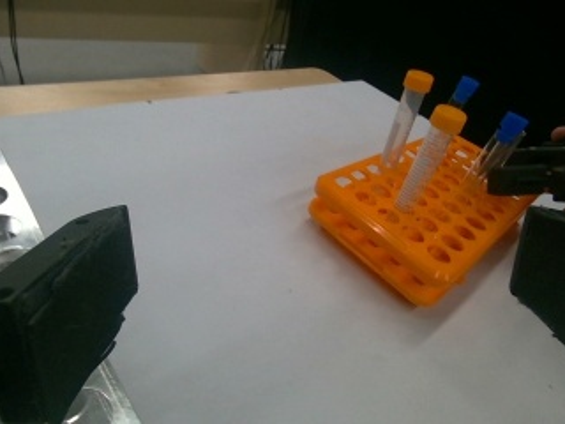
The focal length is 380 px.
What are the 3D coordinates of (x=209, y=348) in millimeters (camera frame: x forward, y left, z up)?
(223, 43, -80)

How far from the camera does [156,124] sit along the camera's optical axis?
399mm

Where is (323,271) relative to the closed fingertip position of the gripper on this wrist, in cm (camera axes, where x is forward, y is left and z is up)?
(18.2, -2.2, -3.8)

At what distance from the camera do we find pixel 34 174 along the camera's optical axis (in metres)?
0.298

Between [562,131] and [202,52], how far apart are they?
212.9 cm

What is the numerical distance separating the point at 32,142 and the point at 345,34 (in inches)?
52.69

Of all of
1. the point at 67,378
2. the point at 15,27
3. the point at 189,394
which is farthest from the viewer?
the point at 15,27

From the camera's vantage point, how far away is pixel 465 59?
108.2cm

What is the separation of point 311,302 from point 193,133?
22.8 cm

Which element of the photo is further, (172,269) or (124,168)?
(124,168)

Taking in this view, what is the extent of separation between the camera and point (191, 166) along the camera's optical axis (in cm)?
35.6

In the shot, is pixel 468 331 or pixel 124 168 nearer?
pixel 468 331

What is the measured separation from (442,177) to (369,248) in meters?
0.119

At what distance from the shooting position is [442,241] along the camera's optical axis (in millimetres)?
287

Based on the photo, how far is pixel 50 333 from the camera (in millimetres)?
60

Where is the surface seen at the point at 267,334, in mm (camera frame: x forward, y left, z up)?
(240, 9, -77)

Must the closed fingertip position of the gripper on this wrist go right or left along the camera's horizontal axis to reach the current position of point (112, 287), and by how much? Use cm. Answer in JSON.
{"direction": "left", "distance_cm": 4.4}

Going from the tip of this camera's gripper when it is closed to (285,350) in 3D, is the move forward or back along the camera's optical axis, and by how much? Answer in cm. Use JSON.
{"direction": "forward", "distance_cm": 12.1}

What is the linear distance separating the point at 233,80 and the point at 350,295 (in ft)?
1.399

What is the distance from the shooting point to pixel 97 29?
4.707 feet

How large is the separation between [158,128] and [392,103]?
0.392 m

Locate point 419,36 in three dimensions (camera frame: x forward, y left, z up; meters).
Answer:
(1.194, -0.428, 0.550)

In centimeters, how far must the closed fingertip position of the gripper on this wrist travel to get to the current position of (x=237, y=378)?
13.6

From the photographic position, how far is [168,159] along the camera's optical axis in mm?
356

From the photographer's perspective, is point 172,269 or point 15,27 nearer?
point 172,269

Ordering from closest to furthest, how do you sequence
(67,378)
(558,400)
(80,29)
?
(67,378) < (558,400) < (80,29)

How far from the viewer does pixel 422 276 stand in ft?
0.848
